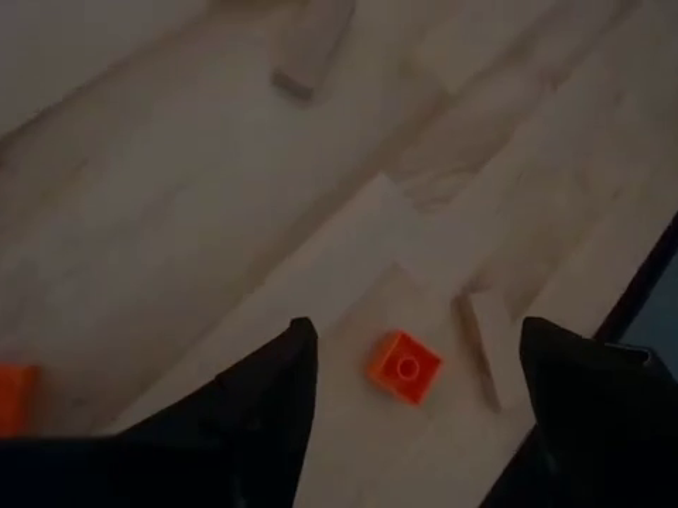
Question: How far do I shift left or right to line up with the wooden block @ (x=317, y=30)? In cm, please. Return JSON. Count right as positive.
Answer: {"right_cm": -5.0}

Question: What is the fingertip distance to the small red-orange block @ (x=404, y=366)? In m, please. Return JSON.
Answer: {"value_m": 0.163}

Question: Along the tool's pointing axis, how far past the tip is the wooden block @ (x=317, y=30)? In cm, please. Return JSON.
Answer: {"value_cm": 20.9}

